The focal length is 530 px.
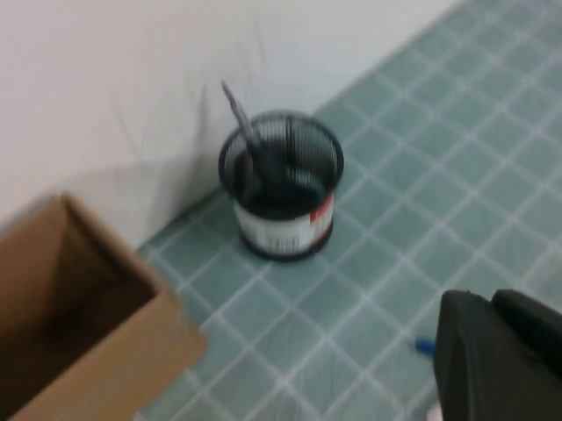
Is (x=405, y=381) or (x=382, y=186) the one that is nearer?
(x=405, y=381)

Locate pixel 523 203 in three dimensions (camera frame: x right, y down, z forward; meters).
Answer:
(0.210, -0.016, 0.460)

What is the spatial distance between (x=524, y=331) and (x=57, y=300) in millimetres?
409

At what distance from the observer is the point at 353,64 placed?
1.686 feet

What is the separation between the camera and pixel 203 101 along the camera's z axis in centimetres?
40.7

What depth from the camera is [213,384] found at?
1.370 ft

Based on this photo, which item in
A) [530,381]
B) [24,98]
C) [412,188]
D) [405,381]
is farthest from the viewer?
[412,188]

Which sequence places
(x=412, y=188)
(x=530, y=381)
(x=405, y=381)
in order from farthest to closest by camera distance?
(x=412, y=188), (x=405, y=381), (x=530, y=381)

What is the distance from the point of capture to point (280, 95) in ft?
1.526

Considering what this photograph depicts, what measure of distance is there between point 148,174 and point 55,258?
93 mm

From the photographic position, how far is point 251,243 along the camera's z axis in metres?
0.452

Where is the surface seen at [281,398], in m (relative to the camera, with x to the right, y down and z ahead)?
(0.002, 0.135, 0.408)

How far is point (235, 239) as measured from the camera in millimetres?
472

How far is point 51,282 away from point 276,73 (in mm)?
246

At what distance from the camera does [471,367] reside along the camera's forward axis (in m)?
0.077

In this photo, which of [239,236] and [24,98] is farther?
[239,236]

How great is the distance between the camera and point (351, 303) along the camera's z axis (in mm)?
436

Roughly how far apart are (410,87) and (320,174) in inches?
6.51

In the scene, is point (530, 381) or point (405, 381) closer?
point (530, 381)

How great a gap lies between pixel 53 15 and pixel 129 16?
0.045 meters

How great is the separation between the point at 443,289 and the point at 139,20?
0.989ft

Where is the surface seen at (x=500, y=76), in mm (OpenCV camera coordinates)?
(215, -141, 520)

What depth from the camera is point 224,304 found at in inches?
17.56
